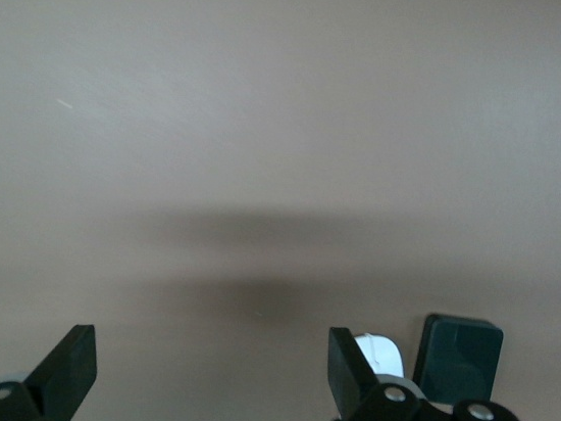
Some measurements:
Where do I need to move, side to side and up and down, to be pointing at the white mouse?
I'd say 0.145 m to the right and 0.111 m down.
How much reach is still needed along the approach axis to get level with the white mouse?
The white mouse is 0.198 m ahead.
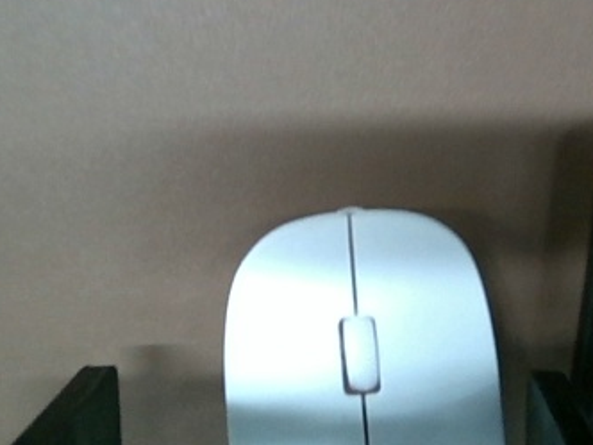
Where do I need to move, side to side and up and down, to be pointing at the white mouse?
I'd say 0.009 m to the right and 0.018 m up.
